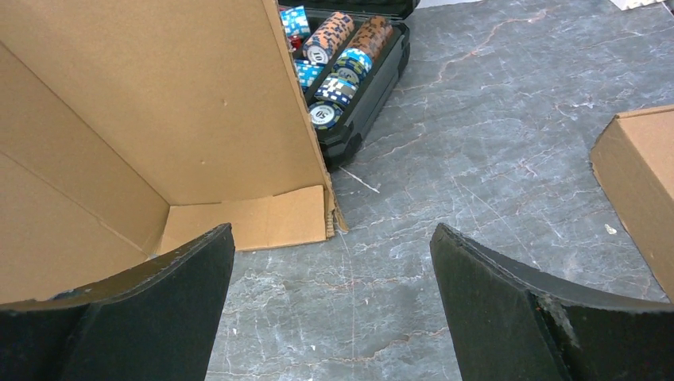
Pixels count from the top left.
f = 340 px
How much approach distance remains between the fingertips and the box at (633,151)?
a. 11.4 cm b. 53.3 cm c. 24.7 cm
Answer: a
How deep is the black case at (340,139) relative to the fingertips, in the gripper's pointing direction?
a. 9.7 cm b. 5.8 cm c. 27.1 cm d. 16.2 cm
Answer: d
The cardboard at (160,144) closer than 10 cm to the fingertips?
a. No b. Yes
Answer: a
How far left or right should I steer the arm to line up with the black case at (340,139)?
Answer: 0.6 cm to the right
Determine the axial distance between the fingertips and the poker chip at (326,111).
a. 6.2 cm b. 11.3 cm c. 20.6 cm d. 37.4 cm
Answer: c
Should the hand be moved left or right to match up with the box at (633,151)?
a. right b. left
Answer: a
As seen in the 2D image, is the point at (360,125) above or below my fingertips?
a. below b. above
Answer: b
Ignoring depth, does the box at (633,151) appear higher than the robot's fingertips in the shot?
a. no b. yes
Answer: b
